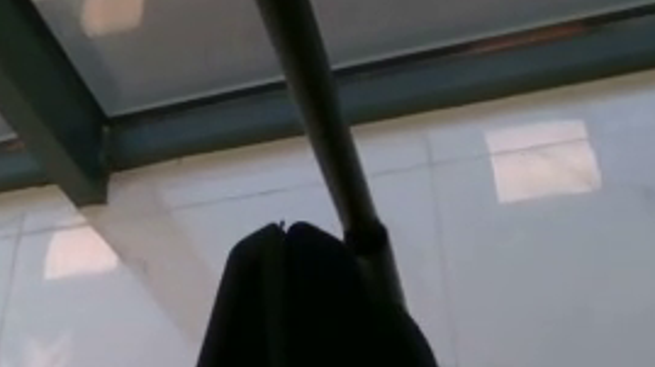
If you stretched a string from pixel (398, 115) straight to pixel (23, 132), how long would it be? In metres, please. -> 0.67 m
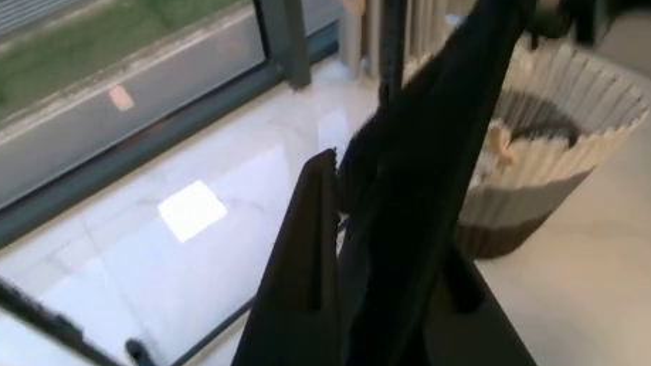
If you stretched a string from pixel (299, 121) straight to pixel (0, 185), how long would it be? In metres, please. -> 0.95 m
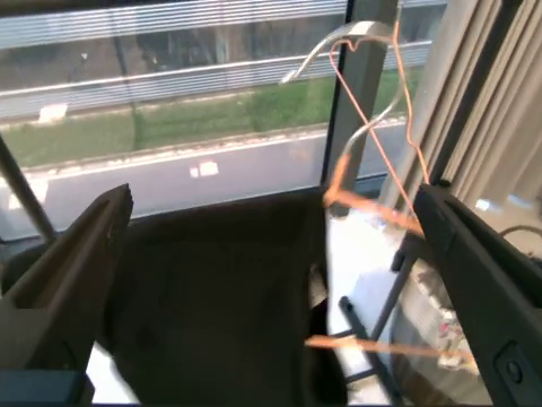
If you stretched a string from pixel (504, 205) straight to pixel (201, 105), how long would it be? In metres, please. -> 1.57 m
